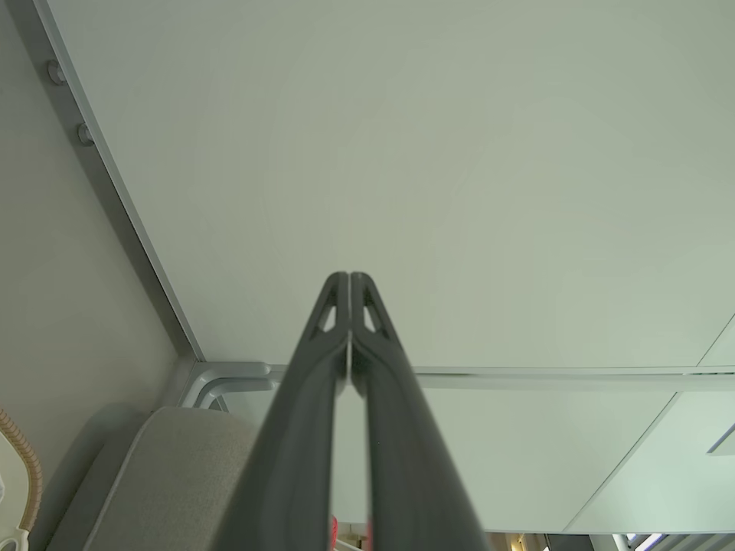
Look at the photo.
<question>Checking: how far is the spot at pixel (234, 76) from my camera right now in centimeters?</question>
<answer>49.4</answer>
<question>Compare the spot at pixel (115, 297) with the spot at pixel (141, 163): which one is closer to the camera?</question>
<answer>spot at pixel (141, 163)</answer>
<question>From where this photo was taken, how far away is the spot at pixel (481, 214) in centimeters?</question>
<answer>62.4</answer>
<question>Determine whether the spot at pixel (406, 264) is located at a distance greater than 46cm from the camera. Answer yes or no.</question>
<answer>yes</answer>
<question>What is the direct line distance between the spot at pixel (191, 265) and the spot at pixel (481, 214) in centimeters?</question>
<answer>54.7</answer>
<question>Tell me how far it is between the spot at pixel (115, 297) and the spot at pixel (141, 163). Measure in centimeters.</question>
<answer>28.1</answer>
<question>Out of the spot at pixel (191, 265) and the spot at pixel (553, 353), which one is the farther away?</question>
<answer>spot at pixel (553, 353)</answer>
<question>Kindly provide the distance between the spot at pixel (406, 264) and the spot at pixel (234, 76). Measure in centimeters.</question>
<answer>42.0</answer>
